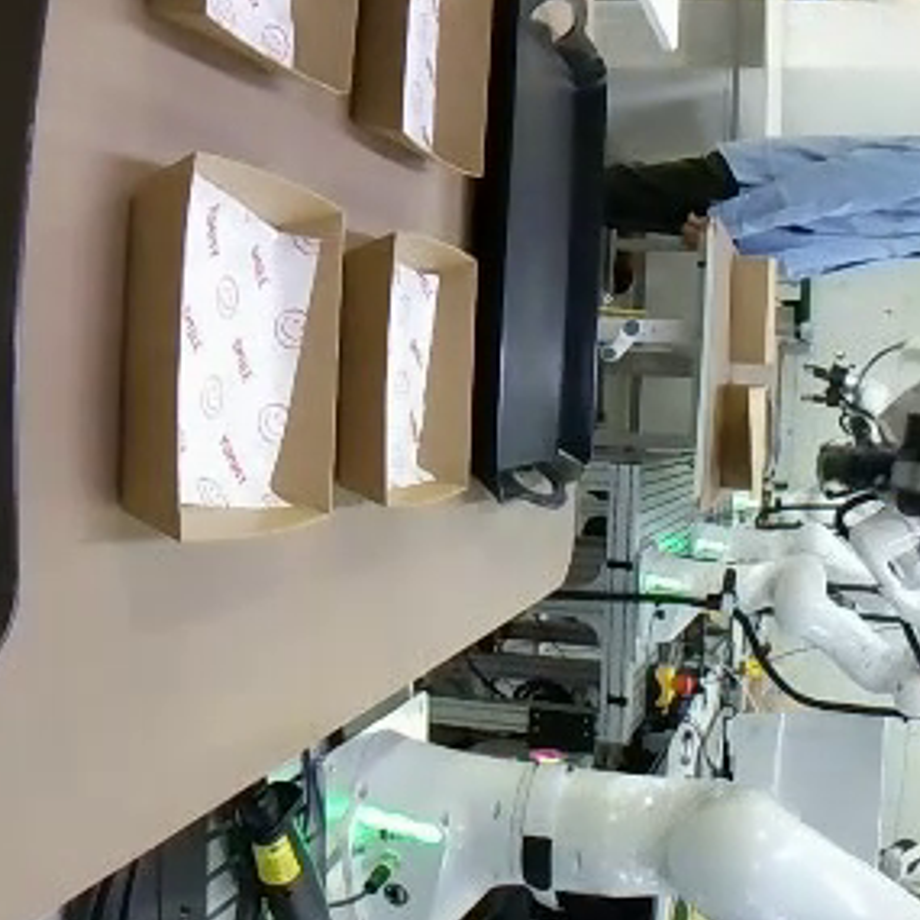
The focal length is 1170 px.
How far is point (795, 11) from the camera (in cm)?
406.7
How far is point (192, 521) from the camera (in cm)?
45.6
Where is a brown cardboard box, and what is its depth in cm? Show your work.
Pixel: (447, 395)
Edge pixels: (402, 505), (412, 234)
Apparent span = sqrt((412 - 402)^2 + (505 - 234)^2) = 271 px
Real span: about 15.6 cm
Distance from the camera = focal length * real span / apparent span = 1170 * 15.6 / 271 = 67.4 cm
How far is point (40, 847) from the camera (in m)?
0.382
